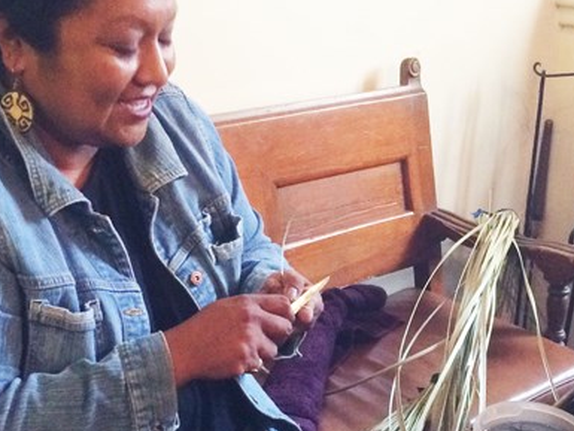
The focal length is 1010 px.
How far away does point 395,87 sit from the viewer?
2215 millimetres

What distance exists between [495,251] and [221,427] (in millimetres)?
718

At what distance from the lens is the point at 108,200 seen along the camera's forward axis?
1.37 metres

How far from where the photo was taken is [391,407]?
1669 millimetres

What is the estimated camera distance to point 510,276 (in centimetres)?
198

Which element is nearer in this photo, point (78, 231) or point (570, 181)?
point (78, 231)

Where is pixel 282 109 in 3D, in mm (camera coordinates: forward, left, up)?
(1957, 5, 199)

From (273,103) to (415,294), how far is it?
519 mm

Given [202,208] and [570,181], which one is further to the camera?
[570,181]

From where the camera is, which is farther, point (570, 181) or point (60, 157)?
point (570, 181)

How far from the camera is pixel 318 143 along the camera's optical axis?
2.01 metres

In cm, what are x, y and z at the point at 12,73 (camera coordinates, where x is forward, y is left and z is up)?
(125, 32, 16)

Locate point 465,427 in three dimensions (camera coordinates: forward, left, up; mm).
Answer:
(1577, -287, -340)

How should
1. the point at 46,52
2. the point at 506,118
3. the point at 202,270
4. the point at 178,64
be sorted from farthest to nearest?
the point at 506,118 → the point at 178,64 → the point at 202,270 → the point at 46,52

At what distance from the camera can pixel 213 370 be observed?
1.18 m

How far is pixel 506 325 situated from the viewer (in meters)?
2.04

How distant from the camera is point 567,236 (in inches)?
106

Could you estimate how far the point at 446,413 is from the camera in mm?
1592

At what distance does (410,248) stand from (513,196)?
0.63 m

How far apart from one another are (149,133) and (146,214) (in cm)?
11

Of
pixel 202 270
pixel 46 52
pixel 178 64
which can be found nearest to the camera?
pixel 46 52

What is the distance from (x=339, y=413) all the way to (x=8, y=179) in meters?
0.73

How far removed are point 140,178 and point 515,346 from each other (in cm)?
90
